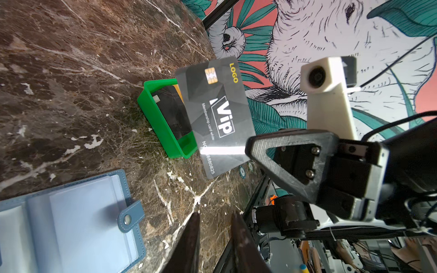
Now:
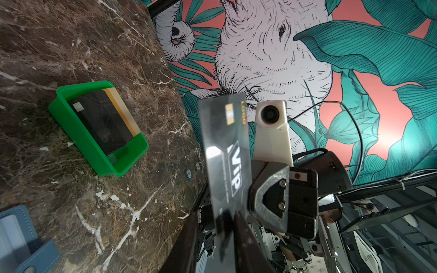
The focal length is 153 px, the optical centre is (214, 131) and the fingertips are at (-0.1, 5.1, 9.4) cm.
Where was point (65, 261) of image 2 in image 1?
[147, 222]
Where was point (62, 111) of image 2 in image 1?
[146, 100]
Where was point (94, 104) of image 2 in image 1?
[167, 97]
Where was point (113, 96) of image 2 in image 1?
[180, 90]
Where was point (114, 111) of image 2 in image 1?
[181, 103]
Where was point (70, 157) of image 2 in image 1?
[150, 140]
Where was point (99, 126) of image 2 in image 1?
[169, 115]
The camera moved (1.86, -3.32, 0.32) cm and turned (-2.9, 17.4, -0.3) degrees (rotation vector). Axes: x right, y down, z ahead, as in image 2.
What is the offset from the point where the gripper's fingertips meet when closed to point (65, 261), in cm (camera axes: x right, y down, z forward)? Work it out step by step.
Same point in image 1: (147, 222)
Lens distortion: small
Corrected for the turn = (147, 222) rotated by (2.9, -17.4, 0.3) degrees = (84, 229)
Shift in y = 229 − 261 = -32 px
Pixels from centre = 229 − 131 = 98 px
Depth = (focal length × move down − pixels from centre × move ahead) ÷ shift = (153 × (-3.32) − 98 × 0.32) ÷ (-32) = (-507.96 − 31.36) ÷ (-32) = -539.32 ÷ (-32) = 16.9 cm
Right of the camera ≈ -16.4 cm
Down from the camera ≈ 13.4 cm
From the fingertips = (right, down, depth) − fingertips = (-16.4, 13.4, 16.9) − (-0.1, 5.1, 9.4) = (-16.3, 8.3, 7.5) cm
Between the fingers? no
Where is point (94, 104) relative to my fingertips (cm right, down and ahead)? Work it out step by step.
Same point in image 1: (167, 97)
Lens distortion: small
Corrected for the turn = (167, 97) rotated by (2.9, -17.4, 0.3) degrees = (108, 82)
Shift in y = 82 − 104 = -22 px
Pixels from centre = 82 − 131 = -49 px
Depth = (focal length × move down − pixels from centre × move ahead) ÷ shift = (153 × (-3.32) − (-49) × 0.32) ÷ (-22) = (-507.96 − (-15.68)) ÷ (-22) = -492.28 ÷ (-22) = 22.4 cm
Right of the camera ≈ -17.5 cm
Down from the camera ≈ -3.7 cm
From the fingertips = (right, down, depth) − fingertips = (-17.5, -3.7, 22.4) − (-0.1, 5.1, 9.4) = (-17.4, -8.8, 13.0) cm
Between the fingers? no
